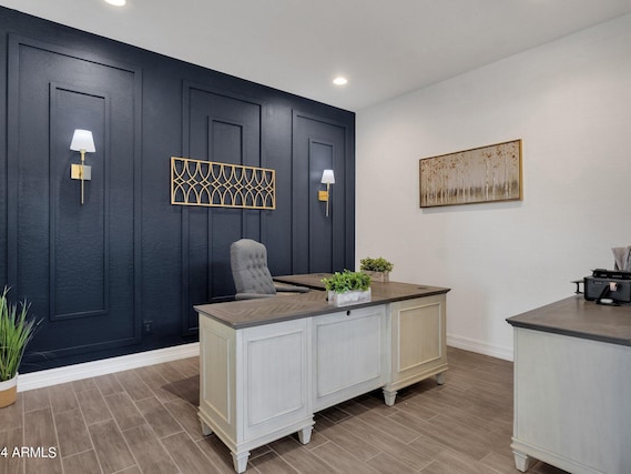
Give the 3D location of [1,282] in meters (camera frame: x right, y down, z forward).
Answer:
(-2.51, 0.36, 3.12)

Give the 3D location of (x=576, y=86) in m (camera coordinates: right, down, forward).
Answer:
(2.36, -1.37, 3.30)

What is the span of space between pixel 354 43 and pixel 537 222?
2.47 meters

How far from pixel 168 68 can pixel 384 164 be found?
283 cm

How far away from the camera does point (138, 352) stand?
3692 mm

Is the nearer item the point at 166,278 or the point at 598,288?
the point at 598,288

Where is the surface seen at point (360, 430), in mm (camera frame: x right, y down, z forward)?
(298, 1255, 2429)

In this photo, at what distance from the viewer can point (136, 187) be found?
12.2 feet

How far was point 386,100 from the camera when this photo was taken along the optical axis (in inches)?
199

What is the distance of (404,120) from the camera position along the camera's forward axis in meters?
4.85

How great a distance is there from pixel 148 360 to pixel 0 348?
1188 millimetres

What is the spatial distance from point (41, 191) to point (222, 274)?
1.79 metres

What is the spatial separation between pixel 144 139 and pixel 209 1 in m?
1.46

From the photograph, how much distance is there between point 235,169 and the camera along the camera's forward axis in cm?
435

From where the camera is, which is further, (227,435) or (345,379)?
(345,379)

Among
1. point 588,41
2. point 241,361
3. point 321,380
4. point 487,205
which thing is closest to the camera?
point 241,361

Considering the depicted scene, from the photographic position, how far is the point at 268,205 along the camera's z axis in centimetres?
462

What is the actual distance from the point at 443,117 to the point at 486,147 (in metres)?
0.71

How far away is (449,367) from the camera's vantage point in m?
3.54

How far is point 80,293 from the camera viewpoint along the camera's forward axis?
3.41 m

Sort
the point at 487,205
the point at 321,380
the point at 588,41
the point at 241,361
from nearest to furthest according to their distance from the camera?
the point at 241,361 → the point at 321,380 → the point at 588,41 → the point at 487,205

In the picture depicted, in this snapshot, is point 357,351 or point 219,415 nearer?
point 219,415

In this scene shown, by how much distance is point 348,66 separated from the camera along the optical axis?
4050 millimetres
